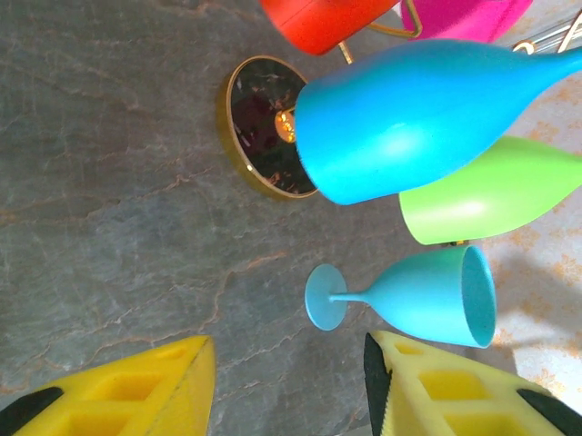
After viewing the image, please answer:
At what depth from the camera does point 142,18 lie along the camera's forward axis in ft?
1.001

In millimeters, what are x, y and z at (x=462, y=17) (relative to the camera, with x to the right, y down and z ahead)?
(152, -174, 306)

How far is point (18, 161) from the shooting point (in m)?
0.226

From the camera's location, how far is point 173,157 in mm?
304

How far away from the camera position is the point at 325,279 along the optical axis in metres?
0.416

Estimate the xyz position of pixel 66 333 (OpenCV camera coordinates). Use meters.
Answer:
(-0.142, 0.074, 0.229)

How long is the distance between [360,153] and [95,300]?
201 mm

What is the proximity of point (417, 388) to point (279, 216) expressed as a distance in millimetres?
321

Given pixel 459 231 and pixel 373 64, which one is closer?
pixel 373 64

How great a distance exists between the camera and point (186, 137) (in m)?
0.317

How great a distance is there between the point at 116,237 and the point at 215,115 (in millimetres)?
150

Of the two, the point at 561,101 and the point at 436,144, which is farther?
the point at 561,101

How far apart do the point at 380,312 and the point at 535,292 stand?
1.809 ft

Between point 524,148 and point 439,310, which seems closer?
point 524,148

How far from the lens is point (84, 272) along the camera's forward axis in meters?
0.242

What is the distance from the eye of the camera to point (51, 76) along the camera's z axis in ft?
0.812

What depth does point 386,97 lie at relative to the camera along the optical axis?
0.560ft

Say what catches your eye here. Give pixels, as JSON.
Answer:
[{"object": "blue glass", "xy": [409, 119]}, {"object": "teal wine glass", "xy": [427, 294]}]
